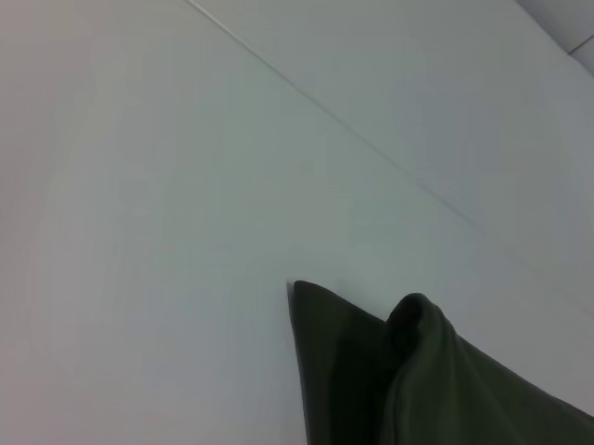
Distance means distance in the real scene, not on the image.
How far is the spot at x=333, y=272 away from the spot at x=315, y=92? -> I'd say 5.0 in.
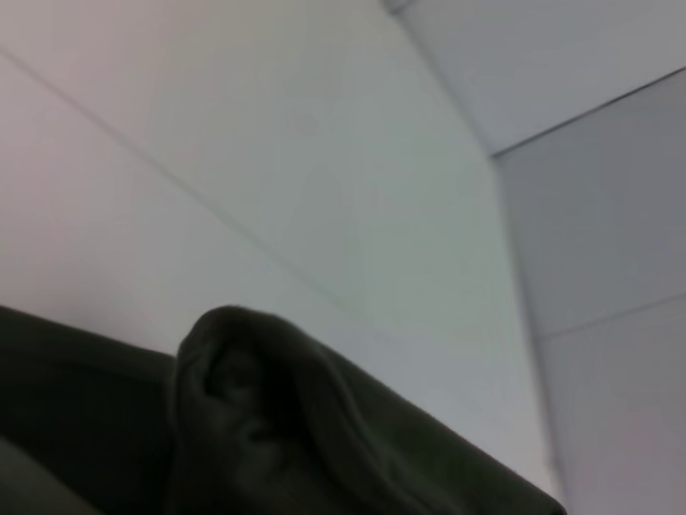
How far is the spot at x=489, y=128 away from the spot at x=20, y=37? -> I'd say 38.4 in.
